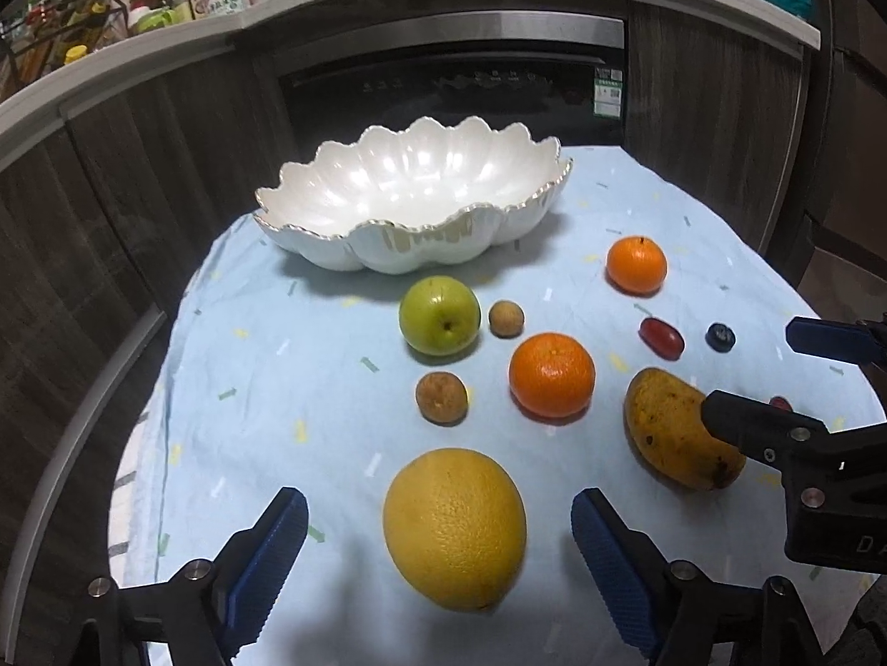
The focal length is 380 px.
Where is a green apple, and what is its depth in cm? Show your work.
Position in the image: (441, 312)
Opposite edges: (399, 316), (480, 316)
Size in pixels = 480 − 399 = 81 px
Physical size ≈ 4.7 cm
Depth = focal length × physical size ÷ size in pixels = 380 × 4.7 ÷ 81 = 22.0 cm
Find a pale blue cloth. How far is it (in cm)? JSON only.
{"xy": [292, 374], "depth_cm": 23.9}
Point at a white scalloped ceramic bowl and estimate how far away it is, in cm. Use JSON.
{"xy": [427, 193], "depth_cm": 37.6}
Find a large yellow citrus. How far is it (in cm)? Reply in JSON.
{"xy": [455, 518], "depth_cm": 12.0}
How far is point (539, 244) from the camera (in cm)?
30.3
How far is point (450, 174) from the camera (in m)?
0.383
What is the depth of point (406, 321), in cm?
21.4
